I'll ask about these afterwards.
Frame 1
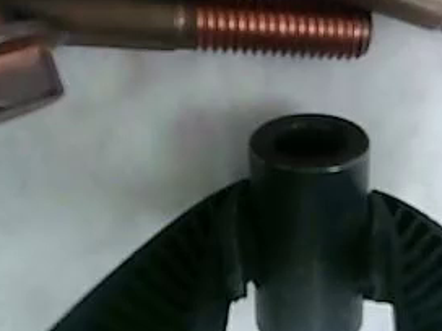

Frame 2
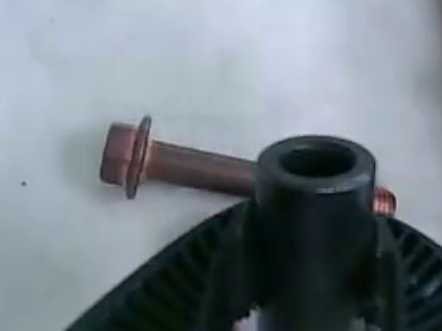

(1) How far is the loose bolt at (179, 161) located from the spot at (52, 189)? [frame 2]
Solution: 1.2 in
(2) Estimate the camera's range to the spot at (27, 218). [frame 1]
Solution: 4.8 in
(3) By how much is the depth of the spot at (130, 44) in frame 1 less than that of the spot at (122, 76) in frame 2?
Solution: 3.5 in
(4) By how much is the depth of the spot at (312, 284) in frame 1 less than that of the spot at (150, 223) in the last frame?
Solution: 2.8 in
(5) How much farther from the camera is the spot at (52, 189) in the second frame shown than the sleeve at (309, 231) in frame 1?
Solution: 3.0 in
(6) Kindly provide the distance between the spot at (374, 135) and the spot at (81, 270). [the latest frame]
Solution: 3.2 in
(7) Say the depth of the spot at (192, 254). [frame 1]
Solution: 4.3 in
